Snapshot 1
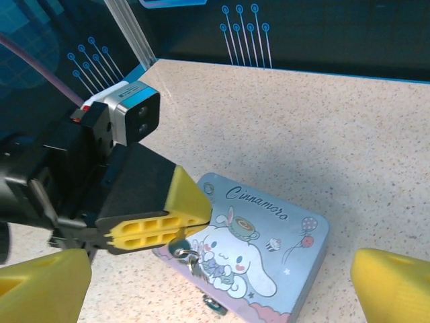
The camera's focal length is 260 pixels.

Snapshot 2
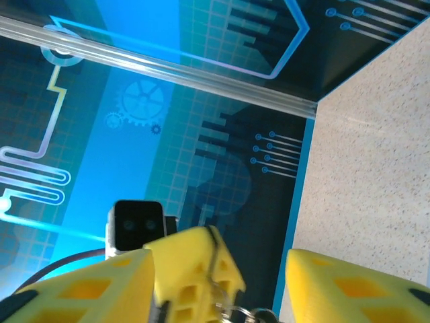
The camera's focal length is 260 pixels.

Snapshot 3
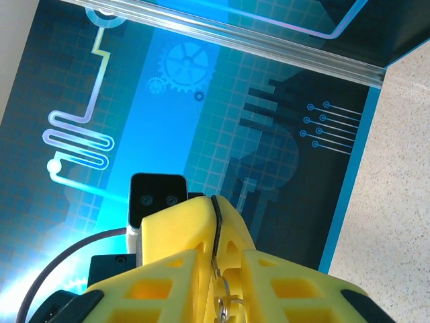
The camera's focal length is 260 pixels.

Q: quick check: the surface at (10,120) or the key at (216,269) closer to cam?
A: The key at (216,269)
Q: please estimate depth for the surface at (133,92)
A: Around 72.4 centimetres
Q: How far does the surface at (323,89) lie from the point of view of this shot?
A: Around 70.1 centimetres
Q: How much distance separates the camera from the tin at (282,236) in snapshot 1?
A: Around 27.8 centimetres
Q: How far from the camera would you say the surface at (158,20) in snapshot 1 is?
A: Around 71.3 centimetres
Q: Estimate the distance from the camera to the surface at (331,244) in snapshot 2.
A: Around 49.9 centimetres
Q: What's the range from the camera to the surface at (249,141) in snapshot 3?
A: Around 70.7 centimetres
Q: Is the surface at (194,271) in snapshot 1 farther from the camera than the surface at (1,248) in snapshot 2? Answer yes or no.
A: No
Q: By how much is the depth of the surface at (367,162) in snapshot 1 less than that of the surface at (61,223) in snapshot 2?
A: 31.0 centimetres
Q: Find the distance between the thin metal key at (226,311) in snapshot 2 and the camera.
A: Around 14.0 centimetres
